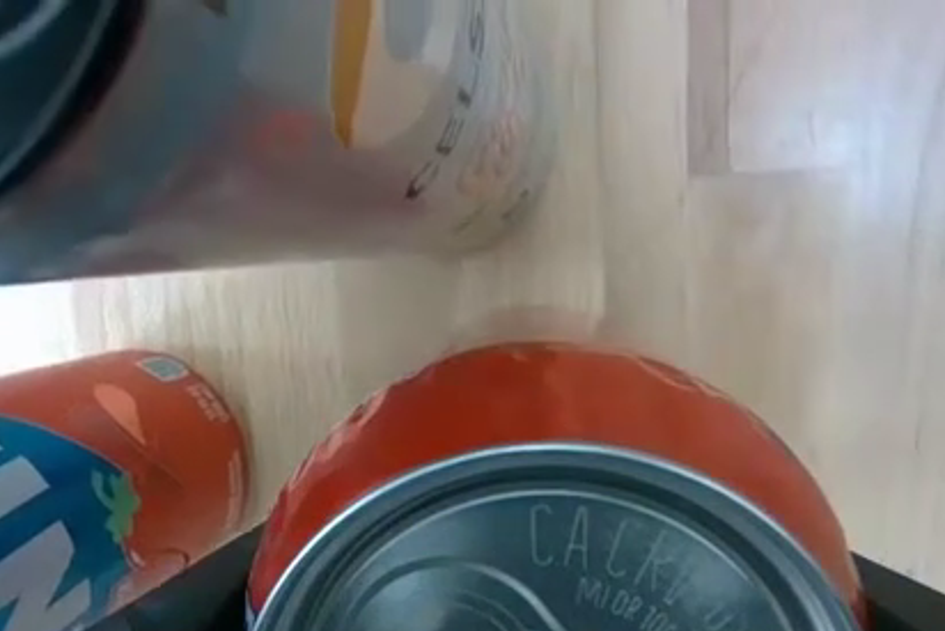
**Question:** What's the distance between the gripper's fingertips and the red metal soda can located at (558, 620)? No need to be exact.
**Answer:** 4 cm

